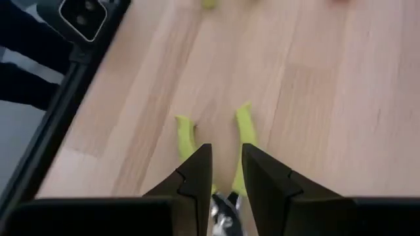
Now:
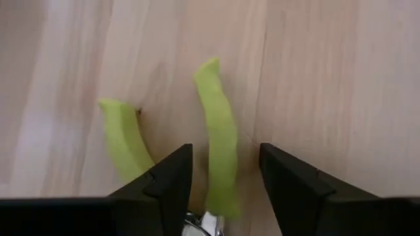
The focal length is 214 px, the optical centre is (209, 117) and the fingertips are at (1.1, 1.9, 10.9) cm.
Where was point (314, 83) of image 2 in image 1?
[305, 124]
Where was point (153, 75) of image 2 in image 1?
[207, 106]
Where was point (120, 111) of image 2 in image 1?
[189, 122]
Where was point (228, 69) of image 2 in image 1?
[255, 109]
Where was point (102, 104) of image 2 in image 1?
[177, 117]
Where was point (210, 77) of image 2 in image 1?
[245, 112]
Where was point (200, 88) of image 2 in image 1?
[238, 118]
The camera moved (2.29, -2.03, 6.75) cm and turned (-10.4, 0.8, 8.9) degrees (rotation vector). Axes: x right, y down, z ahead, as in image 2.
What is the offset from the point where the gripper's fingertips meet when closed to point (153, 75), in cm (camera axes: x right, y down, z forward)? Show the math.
Match in image 1: (207, 106)
Lens distortion: small
Without the rotation = (207, 106) rotated by (10.4, -0.8, -8.9) degrees = (199, 67)
Shift in x = 199 − 153 = 46 px
Pixels from centre = 199 − 209 = -10 px
Depth = (focal length × move right − pixels from centre × move ahead) ÷ shift = (214 × 2.29 − (-10) × 6.75) ÷ 46 = (490.06 − (-67.5)) ÷ 46 = 557.56 ÷ 46 = 12.1 cm
Right of the camera = (x − centre x) × depth ÷ focal length = (153 − 209) × 12.1 ÷ 214 = -3.2 cm
Down from the camera = (y − centre y) × depth ÷ focal length = (75 − 117) × 12.1 ÷ 214 = -2.4 cm
Offset = (right, down, depth) − fingertips = (-3.2, -2.4, 12.1) − (1.1, 1.9, 10.9) = (-4.3, -4.3, 1.2) cm
Between the fingers? no
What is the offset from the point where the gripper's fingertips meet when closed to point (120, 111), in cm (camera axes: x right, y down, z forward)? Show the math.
Match in image 1: (189, 122)
Lens distortion: small
Without the rotation = (189, 122) rotated by (10.4, -0.8, -8.9) degrees = (184, 86)
Shift in x = 184 − 120 = 64 px
Pixels from centre = 184 − 209 = -25 px
Depth = (focal length × move right − pixels from centre × move ahead) ÷ shift = (214 × 2.29 − (-25) × 6.75) ÷ 64 = (490.06 − (-168.75)) ÷ 64 = 658.81 ÷ 64 = 10.3 cm
Right of the camera = (x − centre x) × depth ÷ focal length = (120 − 209) × 10.3 ÷ 214 = -4.3 cm
Down from the camera = (y − centre y) × depth ÷ focal length = (111 − 117) × 10.3 ÷ 214 = -0.3 cm
Offset = (right, down, depth) − fingertips = (-4.3, -0.3, 10.3) − (1.1, 1.9, 10.9) = (-5.4, -2.2, -0.6) cm
Between the fingers? no
